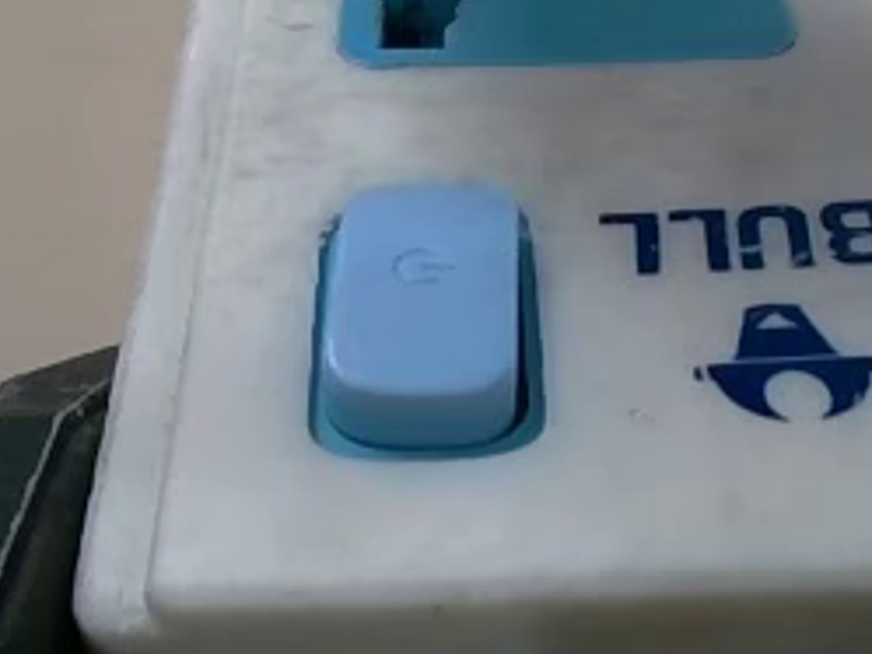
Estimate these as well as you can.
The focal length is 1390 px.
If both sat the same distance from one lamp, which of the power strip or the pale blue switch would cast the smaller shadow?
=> the pale blue switch
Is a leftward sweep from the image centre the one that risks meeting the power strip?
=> no
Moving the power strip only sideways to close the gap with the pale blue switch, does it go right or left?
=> left
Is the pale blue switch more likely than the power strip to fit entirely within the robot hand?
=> yes
